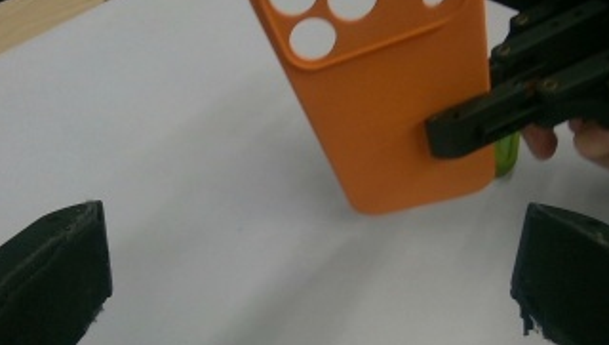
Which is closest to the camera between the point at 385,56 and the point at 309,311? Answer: The point at 385,56.
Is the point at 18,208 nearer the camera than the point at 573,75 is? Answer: No.
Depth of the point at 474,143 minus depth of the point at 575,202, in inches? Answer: -5.1 inches.
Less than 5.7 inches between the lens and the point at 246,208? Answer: No.
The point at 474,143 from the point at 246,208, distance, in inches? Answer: 5.5 inches.
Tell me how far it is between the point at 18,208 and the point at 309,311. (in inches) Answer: 7.2 inches.
